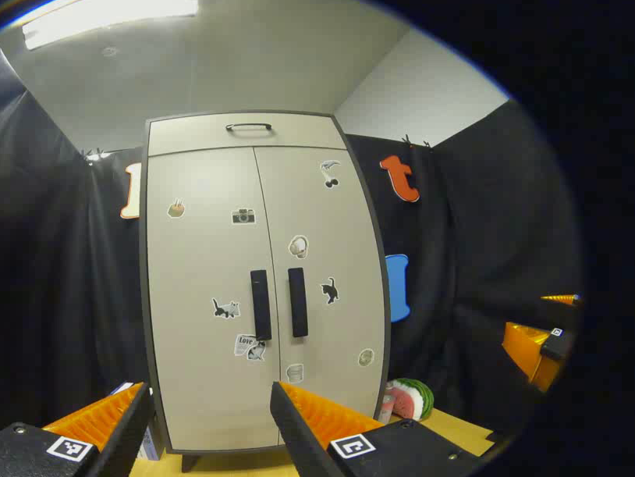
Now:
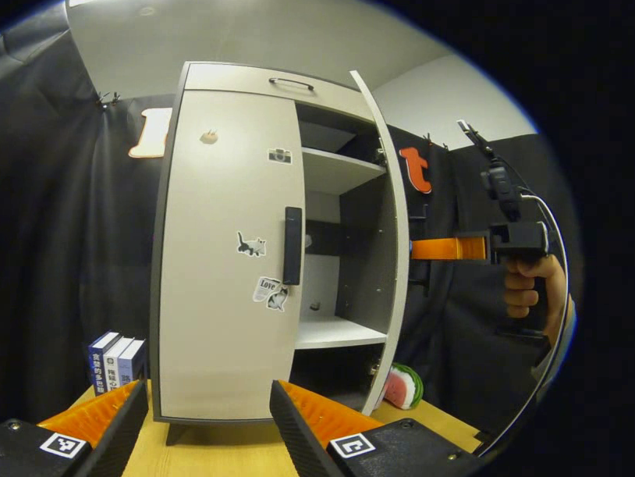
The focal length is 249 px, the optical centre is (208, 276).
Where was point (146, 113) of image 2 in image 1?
[130, 169]
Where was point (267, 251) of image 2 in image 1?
[241, 312]
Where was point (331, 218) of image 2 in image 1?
hidden
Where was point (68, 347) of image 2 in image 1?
[92, 394]
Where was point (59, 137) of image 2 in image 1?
[51, 207]
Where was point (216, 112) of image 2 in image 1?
[180, 177]
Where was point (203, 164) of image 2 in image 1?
[174, 238]
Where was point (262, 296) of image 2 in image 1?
[242, 350]
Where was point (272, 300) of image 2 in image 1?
[252, 352]
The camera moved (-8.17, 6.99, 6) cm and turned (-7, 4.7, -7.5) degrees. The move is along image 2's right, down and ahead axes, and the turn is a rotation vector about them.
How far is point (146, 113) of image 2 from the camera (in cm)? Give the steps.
Match in image 1: (130, 169)
Lens distortion: too large to triangulate
Depth by eye ≈ 77.4 cm
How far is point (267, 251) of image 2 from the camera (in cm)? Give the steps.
Match in image 1: (241, 312)
Lens distortion: small
Without the rotation = (241, 312) rotated by (7, -4.7, 7.5) degrees = (217, 284)
Disparity in x = 217 − 267 = -50 px
Pixels from centre = 217 − 208 = 9 px
Depth = (focal length × move right − pixels from centre × move ahead) ÷ disparity = (249 × (-8.17) − 9 × 6) ÷ (-50) = (-2034.33 − 54) ÷ (-50) = -2088.33 ÷ (-50) = 41.8 cm
